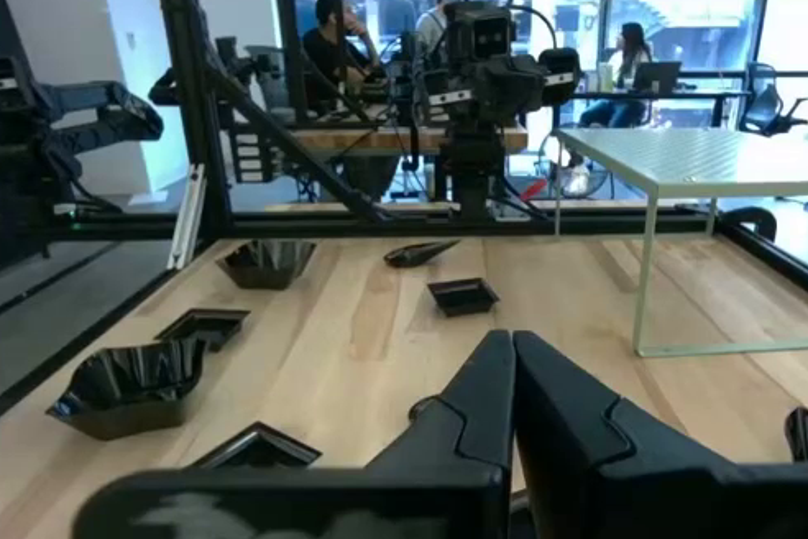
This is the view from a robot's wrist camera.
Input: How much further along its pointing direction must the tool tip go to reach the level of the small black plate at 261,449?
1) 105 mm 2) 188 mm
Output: 2)
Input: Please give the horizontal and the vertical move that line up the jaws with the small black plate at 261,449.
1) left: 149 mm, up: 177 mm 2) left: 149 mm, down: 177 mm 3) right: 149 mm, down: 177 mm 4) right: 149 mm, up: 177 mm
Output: 2)
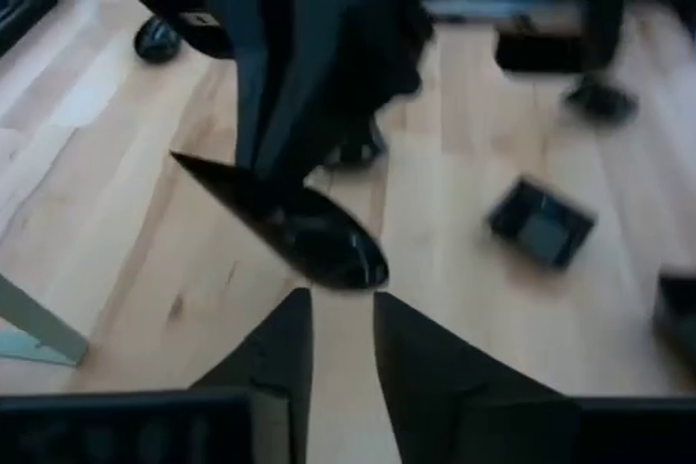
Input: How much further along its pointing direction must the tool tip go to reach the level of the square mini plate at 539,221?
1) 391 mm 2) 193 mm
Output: 2)
